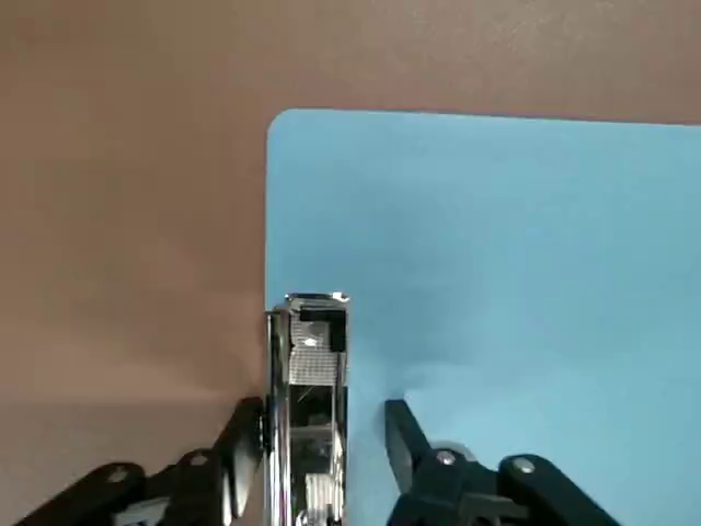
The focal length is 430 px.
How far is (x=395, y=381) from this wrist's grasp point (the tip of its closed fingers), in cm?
2.8

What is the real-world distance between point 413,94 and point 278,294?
0.082 meters

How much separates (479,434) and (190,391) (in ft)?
0.351

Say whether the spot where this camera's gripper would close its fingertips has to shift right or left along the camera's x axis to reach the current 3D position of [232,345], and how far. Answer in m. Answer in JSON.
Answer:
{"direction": "left", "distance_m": 0.034}

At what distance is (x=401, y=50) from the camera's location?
14.1cm

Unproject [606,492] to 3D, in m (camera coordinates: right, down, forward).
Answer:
(0.096, 0.086, 0.159)

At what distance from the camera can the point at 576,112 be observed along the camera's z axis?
5.66 inches

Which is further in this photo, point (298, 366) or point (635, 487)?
point (635, 487)

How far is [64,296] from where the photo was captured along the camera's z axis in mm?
148

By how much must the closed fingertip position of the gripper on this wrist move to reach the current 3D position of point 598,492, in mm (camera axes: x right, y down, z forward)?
(102, 32, 3)

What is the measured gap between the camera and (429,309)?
15.1cm

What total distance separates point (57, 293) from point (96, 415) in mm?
47

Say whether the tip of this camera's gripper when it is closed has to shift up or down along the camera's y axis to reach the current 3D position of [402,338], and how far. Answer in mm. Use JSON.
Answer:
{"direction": "up", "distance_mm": 29}

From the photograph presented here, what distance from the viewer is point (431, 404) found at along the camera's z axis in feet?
0.504

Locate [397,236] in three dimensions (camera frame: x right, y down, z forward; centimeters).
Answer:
(1.6, -1.0, 14.8)

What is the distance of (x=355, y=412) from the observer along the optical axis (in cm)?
15.1

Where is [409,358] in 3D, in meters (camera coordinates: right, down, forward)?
(0.020, 0.034, 0.152)

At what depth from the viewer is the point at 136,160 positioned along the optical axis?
14.4cm

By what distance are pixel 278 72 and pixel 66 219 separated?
0.292 feet

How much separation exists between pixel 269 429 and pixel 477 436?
0.247 feet

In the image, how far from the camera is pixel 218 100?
0.466 ft

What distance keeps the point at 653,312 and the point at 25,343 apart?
226 mm

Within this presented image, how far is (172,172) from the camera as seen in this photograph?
5.69 inches
